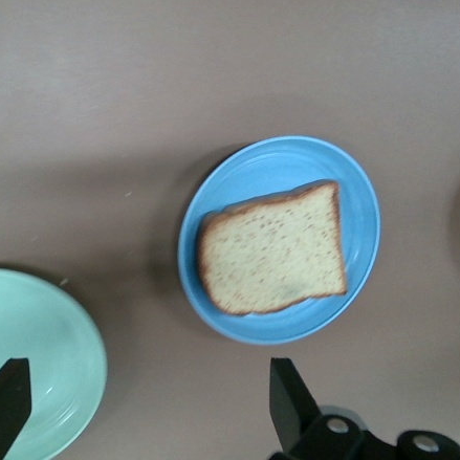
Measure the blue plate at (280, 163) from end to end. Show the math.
Real size ≈ 20.1 cm
Edges: (201, 318), (357, 162)
Size in the image = √((357 - 201)² + (318 - 162)²) = 221 px
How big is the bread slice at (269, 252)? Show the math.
Real size ≈ 13.8 cm
Edges: (199, 271), (340, 235)
Size in the image = √((340 - 199)² + (271 - 235)²) = 146 px
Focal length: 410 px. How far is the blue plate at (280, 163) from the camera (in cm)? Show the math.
Depth = focal length × real size / size in the image = 410 × 20.1 / 221 = 37.3 cm
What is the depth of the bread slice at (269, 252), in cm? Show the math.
Depth = focal length × real size / size in the image = 410 × 13.8 / 146 = 38.8 cm
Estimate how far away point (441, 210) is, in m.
0.431
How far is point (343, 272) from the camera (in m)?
0.389
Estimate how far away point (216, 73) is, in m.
0.345
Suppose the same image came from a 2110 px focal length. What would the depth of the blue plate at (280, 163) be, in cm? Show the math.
Depth = focal length × real size / size in the image = 2110 × 20.1 / 221 = 191.9 cm
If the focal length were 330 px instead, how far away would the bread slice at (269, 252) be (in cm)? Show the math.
Depth = focal length × real size / size in the image = 330 × 13.8 / 146 = 31.2 cm
